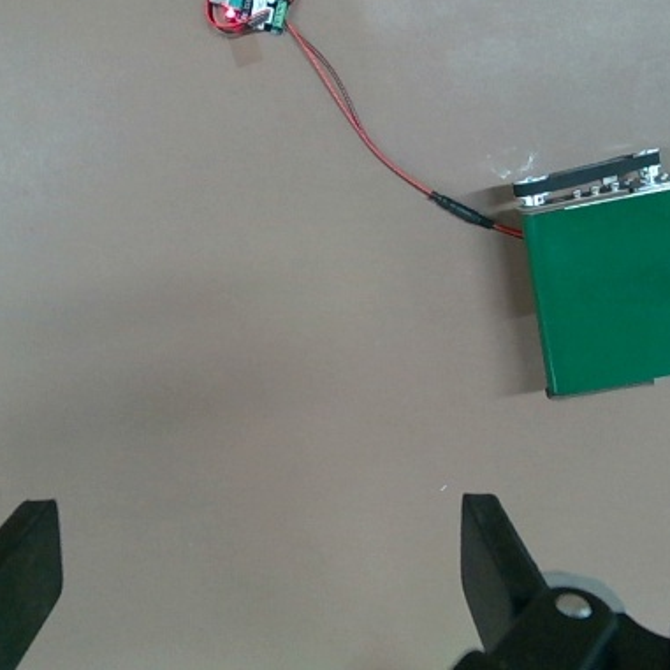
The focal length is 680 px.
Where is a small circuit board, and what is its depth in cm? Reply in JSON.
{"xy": [261, 2], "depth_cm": 55.9}
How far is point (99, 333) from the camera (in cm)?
63.1
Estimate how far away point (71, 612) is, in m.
0.686
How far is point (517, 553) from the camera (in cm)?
12.2
